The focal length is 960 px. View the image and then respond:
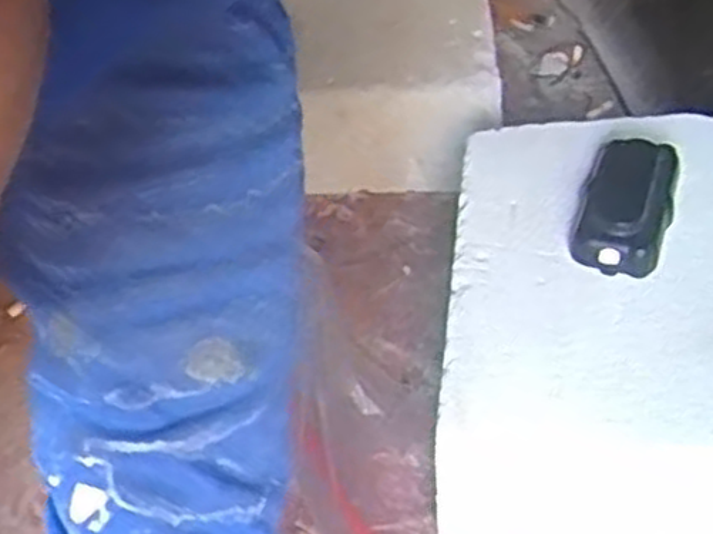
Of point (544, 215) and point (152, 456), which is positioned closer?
point (152, 456)

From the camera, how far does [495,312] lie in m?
0.54

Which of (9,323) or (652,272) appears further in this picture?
(9,323)

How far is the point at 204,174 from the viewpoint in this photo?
0.27 m

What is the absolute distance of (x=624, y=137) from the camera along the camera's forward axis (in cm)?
61.9

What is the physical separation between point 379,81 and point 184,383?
47.2 cm

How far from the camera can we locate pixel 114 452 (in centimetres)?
28.3

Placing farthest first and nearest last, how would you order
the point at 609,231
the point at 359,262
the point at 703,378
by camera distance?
1. the point at 359,262
2. the point at 609,231
3. the point at 703,378

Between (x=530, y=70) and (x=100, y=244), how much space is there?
2.260ft

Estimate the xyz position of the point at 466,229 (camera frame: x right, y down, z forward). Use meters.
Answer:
(0.067, -0.023, 0.587)

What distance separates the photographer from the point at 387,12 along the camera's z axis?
81.3 centimetres

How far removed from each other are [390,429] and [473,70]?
29.1 cm

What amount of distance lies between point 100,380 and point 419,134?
0.49m

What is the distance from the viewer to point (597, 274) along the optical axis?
548mm

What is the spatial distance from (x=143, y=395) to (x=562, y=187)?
382mm

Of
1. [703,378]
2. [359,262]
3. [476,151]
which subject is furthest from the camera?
[359,262]

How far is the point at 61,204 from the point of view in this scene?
285 millimetres

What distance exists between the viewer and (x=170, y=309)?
278 millimetres

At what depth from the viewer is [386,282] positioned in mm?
703

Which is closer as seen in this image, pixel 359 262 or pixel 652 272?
pixel 652 272

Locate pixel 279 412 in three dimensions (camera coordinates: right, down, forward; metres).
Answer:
(-0.024, 0.046, 0.304)

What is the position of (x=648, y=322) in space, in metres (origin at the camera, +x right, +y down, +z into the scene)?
(0.159, 0.030, 0.522)
